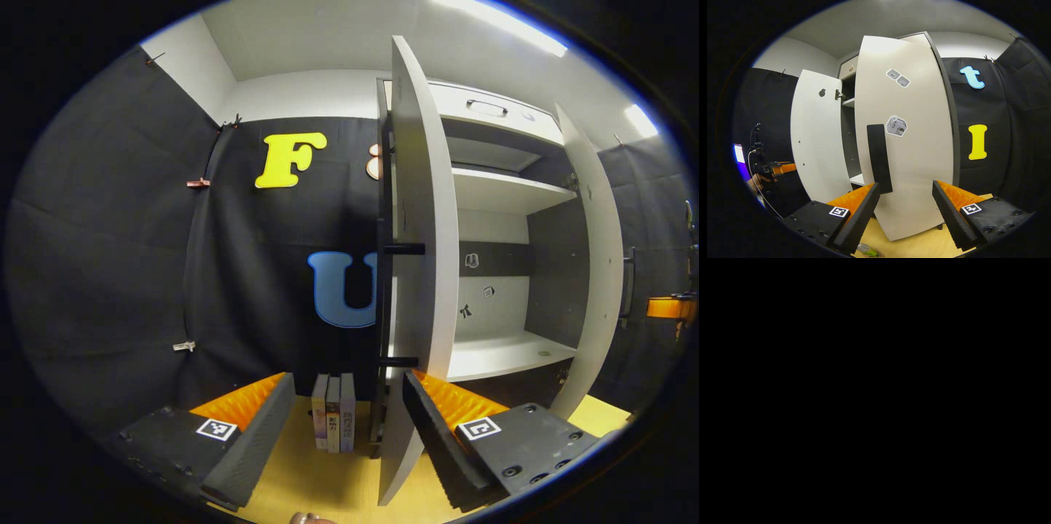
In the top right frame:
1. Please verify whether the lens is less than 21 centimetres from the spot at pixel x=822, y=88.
No.
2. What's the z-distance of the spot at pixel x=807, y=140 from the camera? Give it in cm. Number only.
39
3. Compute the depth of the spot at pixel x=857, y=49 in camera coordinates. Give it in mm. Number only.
1579
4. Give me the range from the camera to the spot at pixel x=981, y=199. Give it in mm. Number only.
54
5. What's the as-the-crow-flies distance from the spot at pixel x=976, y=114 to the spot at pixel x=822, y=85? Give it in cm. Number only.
103
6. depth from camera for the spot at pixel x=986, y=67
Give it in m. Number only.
0.55
